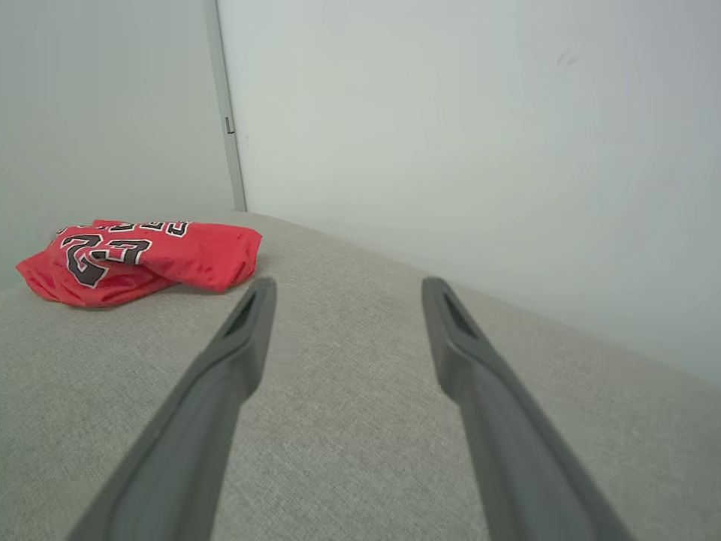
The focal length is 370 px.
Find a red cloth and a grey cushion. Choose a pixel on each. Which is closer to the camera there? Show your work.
Red cloth: at (109, 261), depth: about 36.9 cm
Grey cushion: at (19, 391), depth: about 29.4 cm
Depths: 29.4 < 36.9
Closer to the camera: grey cushion
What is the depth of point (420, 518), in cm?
21.1
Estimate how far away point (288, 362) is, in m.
0.315
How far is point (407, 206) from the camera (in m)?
0.639
